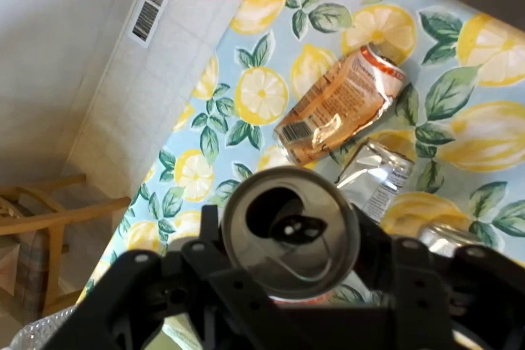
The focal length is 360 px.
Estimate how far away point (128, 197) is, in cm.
161.4
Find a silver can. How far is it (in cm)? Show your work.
Location: (290, 225)
Endpoints: (239, 185), (344, 278)
Size in pixels = sqrt((344 - 239)^2 + (278 - 185)^2) = 140 px
Real size: about 5.1 cm
Depth = focal length * real size / size in pixels = 360 * 5.1 / 140 = 13.1 cm
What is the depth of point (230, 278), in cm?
9.8
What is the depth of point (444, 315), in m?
0.084
